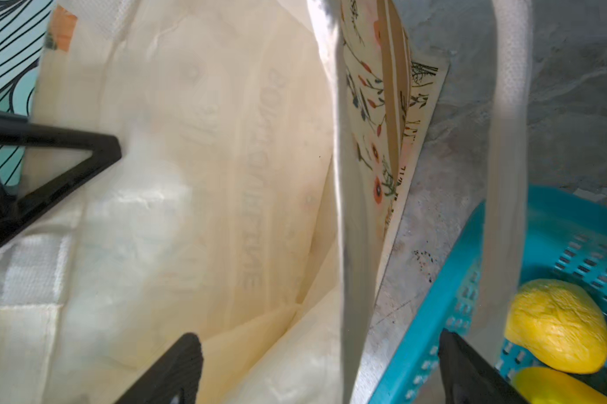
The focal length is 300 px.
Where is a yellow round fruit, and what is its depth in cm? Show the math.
Pixel: (556, 322)
Opposite edges: (548, 365), (573, 284)
Span in pixels = √((573 - 548)² + (365 - 284)²) = 85 px
Physical span ≈ 5.3 cm
Distance from the camera = focal length × physical span / span in pixels = 300 × 5.3 / 85 = 18.7 cm
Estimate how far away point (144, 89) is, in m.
0.22
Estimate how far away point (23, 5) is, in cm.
40.2
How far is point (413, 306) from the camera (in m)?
0.29
